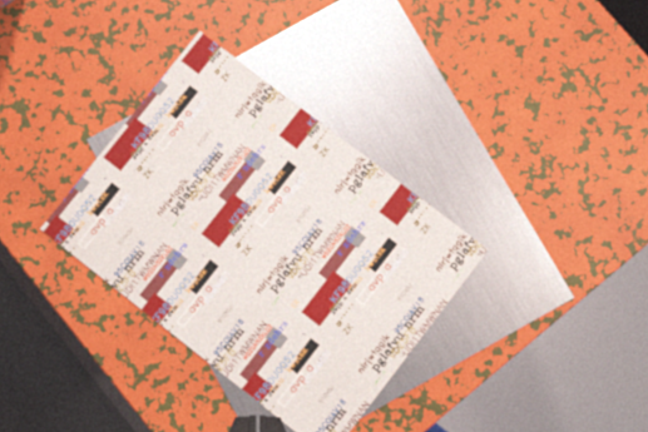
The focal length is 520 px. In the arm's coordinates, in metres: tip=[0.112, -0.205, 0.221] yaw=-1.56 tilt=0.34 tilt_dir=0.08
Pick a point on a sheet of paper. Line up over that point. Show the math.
Sheet of paper: pixel (265, 242)
Spot straight below the gripper: (266, 342)
Error right in the picture ≈ -0.002 m
Error up in the picture ≈ 0.080 m
Picture right, in the arm's axes = (cos(yaw), sin(yaw)) = (cos(-1.56), sin(-1.56)) = (0.011, -1.000)
Picture up, in the arm's axes = (-sin(yaw), cos(yaw)) = (1.000, 0.011)
Move = error right × picture right + error up × picture up = -0.002 × (0.011, -1.000) + 0.080 × (1.000, 0.011) = (0.080, 0.003) m
Target = tip + move = (0.112, -0.205) + (0.080, 0.003) = (0.192, -0.202) m
Length of the move = √(0.080² + 0.003²) = 0.080 m
Already lined up (within 0.02 m)? 0.080 ≥ 0.02, so no
